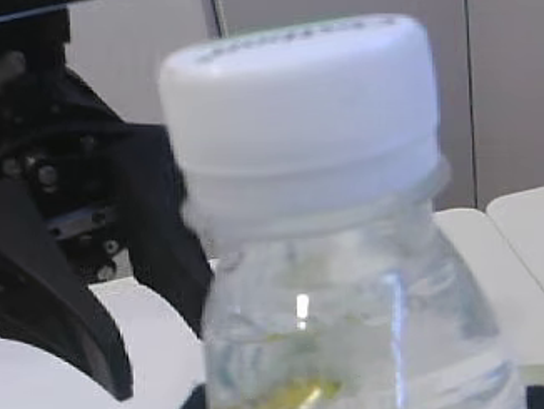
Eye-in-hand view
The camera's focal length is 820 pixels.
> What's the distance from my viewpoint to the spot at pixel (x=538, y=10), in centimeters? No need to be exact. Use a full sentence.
In this image, the depth of the spot at pixel (x=538, y=10) is roughly 137 cm.
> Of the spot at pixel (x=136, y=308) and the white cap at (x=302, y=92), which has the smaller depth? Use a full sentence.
When the spot at pixel (x=136, y=308) and the white cap at (x=302, y=92) are compared by distance to the camera, the closer is the white cap at (x=302, y=92).
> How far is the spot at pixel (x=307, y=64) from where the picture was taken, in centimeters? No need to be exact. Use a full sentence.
The spot at pixel (x=307, y=64) appears at a camera distance of 9 cm.
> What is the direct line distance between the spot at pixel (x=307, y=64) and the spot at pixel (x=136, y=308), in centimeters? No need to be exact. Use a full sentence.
Taking depth into account, the spot at pixel (x=307, y=64) and the spot at pixel (x=136, y=308) are 72 cm apart.
